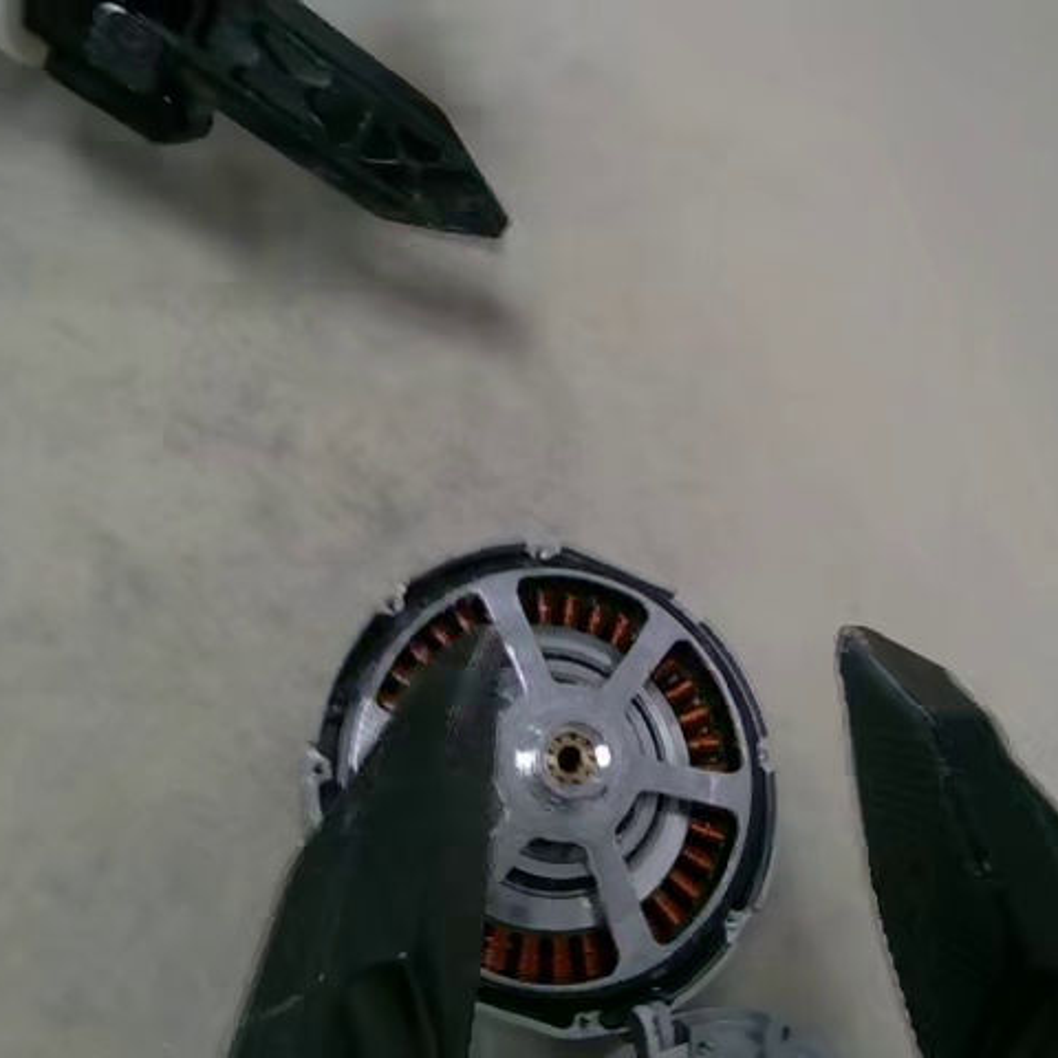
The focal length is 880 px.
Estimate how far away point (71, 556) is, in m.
0.170
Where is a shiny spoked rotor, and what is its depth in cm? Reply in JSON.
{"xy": [633, 832], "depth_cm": 14.0}
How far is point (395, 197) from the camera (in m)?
0.214
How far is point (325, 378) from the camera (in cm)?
21.3
